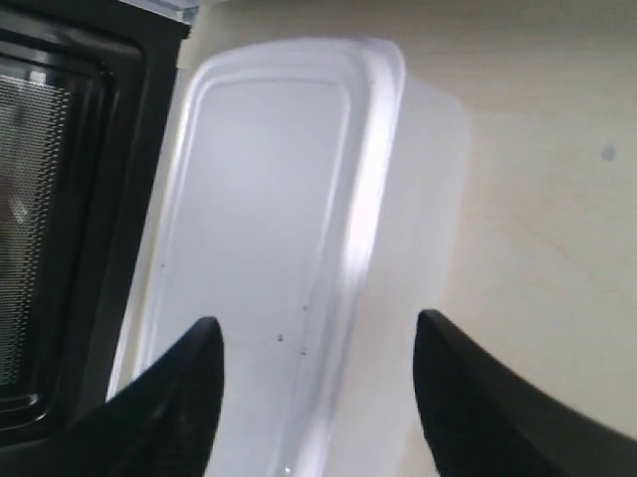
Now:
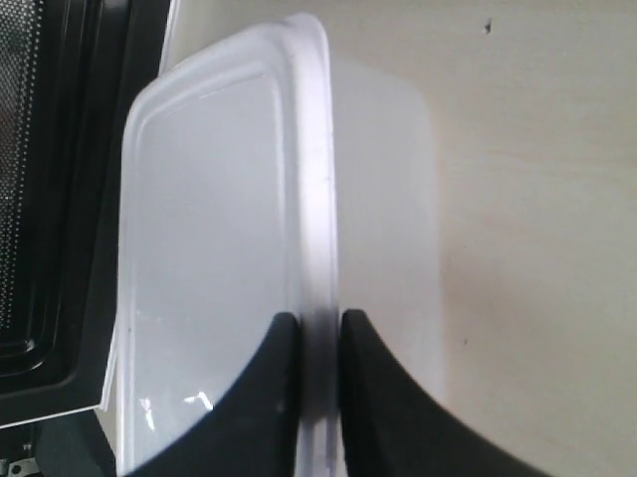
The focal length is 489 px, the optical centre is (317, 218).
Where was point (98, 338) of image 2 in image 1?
[95, 391]
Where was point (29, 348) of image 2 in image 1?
[32, 401]
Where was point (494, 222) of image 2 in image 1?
[425, 264]
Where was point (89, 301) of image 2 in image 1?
[88, 355]
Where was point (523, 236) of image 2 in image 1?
[445, 273]
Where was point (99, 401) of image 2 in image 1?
hidden
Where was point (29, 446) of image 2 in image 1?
out of view
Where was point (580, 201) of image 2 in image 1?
[480, 245]
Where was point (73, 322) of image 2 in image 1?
[73, 375]
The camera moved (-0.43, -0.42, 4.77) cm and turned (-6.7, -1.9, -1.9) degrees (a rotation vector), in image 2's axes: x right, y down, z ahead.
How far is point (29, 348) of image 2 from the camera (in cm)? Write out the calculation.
Same point in image 1: (32, 401)
Lens distortion: small
Without the rotation = (32, 401) rotated by (6.7, 1.9, 1.9) degrees = (58, 327)
Parallax in x = 58 - 29 = 29 px
Pixels from centre = 58 - 317 = -259 px
Depth = (focal length · move right - pixels from centre · move ahead) / parallax = (489 · (-0.43) - (-259) · 4.77) / 29 = (-210.27 - (-1235.43)) / 29 = 1025.16 / 29 = 35.4 cm
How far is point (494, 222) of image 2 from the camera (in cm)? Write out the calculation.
Same point in image 1: (425, 264)
Lens distortion: small
Without the rotation = (425, 264) rotated by (6.7, 1.9, 1.9) degrees = (441, 211)
Parallax in x = 441 - 494 = -53 px
Pixels from centre = 441 - 317 = 124 px
Depth = (focal length · move right - pixels from centre · move ahead) / parallax = (489 · (-0.43) - 124 · 4.77) / (-53) = (-210.27 - 591.48) / (-53) = -801.75 / (-53) = 15.1 cm
